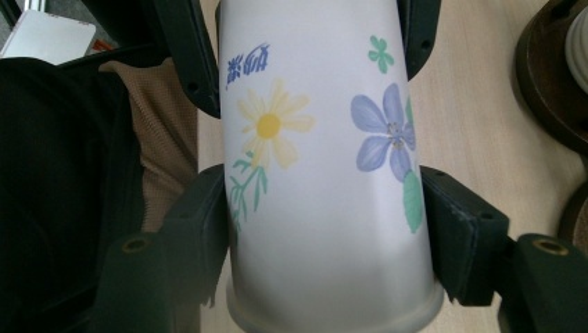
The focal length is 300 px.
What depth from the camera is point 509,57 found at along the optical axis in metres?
0.17

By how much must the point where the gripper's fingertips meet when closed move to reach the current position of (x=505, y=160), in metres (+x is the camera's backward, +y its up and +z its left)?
(-0.045, 0.010, -0.103)

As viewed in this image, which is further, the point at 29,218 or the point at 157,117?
the point at 157,117

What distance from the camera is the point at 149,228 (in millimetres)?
246

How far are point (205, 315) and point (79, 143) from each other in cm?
18.6

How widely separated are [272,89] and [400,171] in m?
0.03

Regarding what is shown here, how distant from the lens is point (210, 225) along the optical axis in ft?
0.21

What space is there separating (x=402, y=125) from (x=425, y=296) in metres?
0.04

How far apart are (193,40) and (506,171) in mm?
163

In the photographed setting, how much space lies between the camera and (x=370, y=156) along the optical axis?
58mm

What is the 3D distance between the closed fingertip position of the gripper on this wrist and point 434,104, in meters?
0.10

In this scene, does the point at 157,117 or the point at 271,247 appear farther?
the point at 157,117

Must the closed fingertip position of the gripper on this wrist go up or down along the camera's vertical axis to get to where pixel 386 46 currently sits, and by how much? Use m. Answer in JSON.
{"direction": "up", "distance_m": 0.032}

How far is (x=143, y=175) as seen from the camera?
0.26 meters

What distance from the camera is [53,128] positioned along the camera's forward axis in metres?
0.23

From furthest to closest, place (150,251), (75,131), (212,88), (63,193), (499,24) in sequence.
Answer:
1. (75,131)
2. (63,193)
3. (499,24)
4. (212,88)
5. (150,251)

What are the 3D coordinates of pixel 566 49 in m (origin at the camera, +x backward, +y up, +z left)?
(-0.153, 0.060, -0.139)

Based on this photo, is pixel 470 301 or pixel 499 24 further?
pixel 499 24

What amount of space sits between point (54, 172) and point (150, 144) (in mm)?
71

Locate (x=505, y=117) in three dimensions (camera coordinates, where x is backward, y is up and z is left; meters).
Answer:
(-0.163, 0.027, -0.115)

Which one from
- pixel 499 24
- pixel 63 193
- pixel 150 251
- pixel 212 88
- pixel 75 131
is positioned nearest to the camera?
pixel 150 251

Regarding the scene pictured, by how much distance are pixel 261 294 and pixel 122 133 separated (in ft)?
0.83

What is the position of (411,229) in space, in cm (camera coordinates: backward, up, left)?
(-6.1, -1.3, -2.4)

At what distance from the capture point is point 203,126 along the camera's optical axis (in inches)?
7.07

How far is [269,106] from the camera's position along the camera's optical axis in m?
0.06

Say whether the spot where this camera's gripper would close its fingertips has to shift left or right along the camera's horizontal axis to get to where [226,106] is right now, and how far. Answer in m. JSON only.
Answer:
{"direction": "left", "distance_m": 0.024}

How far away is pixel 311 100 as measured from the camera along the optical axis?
5.8cm
